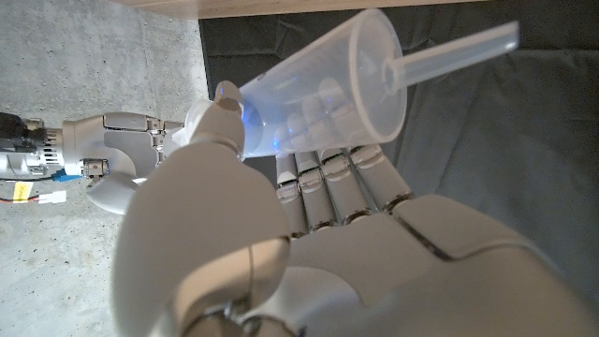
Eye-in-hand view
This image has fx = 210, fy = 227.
Operator: Farther one, the point at (330,29) or the point at (94,308)?
Robot: The point at (94,308) is farther.
Operator: Compare the depth of the point at (529,62) and the point at (65,140). Which is farther?
Robot: The point at (529,62) is more distant.
Operator: I want to know how far the point at (330,29) is from the point at (424,92).
Robot: I get 0.274 metres.
Operator: Need depth of the point at (152,39) from the camera.
Robot: Depth: 0.731 metres.
Operator: Depth estimate for the point at (106,138), please.
Robot: Close to 0.266 metres.
Operator: Estimate how far from the lens the point at (424,92) is.
Robot: 0.470 metres.
